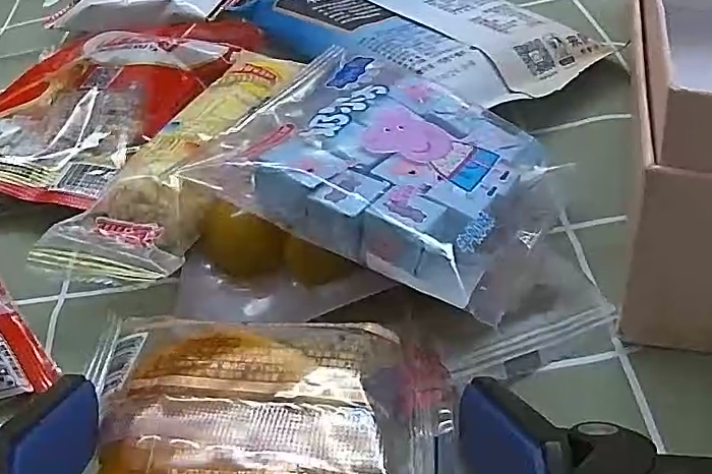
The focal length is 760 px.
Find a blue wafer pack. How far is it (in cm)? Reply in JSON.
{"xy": [368, 160], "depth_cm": 18.8}
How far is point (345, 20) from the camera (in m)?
0.28
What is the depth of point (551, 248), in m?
0.20
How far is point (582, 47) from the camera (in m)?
0.26
